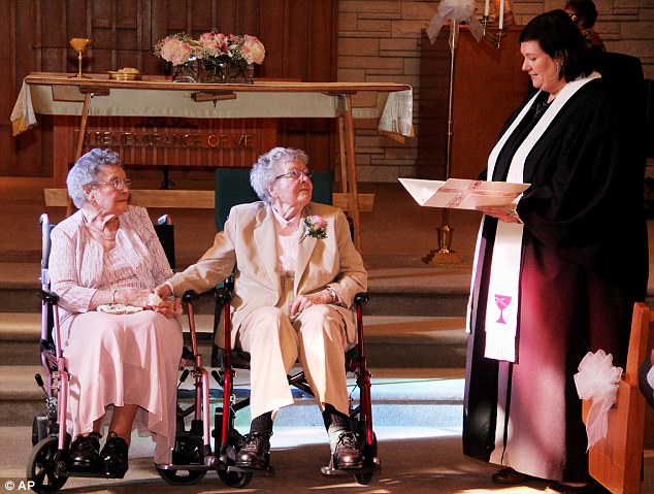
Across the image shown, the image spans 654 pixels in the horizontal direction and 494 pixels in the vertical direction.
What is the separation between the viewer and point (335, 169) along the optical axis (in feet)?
59.9

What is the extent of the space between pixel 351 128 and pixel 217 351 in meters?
2.88

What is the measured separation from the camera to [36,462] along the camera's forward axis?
6.19 metres

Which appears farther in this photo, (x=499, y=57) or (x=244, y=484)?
(x=499, y=57)

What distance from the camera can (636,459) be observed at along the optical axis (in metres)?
5.60

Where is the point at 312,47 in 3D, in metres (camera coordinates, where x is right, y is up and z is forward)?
(-0.14, 1.86, 17.87)

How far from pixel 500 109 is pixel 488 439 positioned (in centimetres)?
1016

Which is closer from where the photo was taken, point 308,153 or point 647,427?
point 647,427

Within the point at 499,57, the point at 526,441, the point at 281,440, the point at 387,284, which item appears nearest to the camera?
the point at 526,441

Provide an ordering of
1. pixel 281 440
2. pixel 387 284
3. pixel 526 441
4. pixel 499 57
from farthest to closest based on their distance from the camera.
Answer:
1. pixel 499 57
2. pixel 387 284
3. pixel 281 440
4. pixel 526 441

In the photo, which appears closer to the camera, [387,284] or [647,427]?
[647,427]

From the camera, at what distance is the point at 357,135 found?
1835 cm

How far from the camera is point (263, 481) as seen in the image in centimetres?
670

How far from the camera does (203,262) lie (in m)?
7.07

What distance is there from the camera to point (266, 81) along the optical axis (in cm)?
1100

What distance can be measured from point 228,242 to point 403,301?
7.10ft

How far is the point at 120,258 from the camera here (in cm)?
686

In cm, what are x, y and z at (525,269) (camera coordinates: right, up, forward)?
(66, -8, 634)

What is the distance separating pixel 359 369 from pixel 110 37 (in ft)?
37.4

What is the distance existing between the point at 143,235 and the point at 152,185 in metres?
10.1

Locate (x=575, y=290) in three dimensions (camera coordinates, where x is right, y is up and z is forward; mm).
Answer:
(801, -140, 6187)

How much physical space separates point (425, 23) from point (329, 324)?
38.7 ft

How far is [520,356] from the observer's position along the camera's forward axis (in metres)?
6.38
